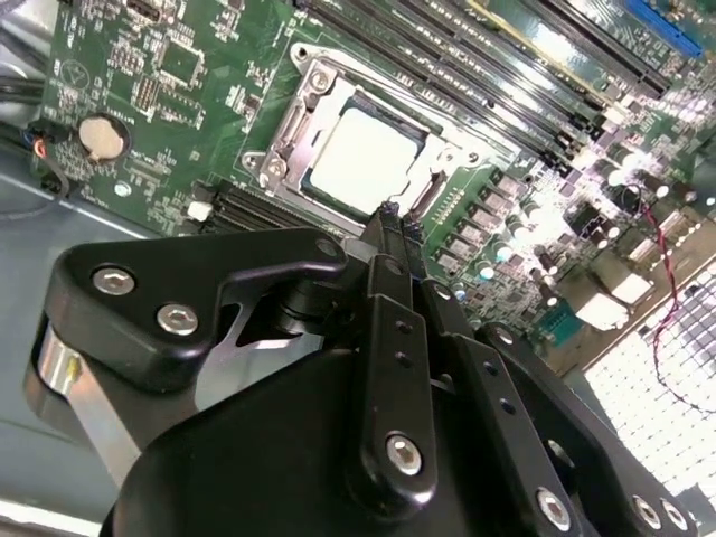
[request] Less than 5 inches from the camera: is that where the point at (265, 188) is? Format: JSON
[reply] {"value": false}
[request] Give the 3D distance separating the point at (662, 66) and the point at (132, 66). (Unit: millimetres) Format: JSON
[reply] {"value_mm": 237}
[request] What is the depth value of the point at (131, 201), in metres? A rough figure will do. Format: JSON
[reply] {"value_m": 0.23}
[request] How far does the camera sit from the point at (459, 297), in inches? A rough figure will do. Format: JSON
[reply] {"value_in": 10}
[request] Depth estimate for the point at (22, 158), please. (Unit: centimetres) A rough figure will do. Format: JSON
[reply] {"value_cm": 23}
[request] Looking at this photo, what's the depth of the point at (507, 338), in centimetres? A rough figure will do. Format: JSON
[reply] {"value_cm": 12}
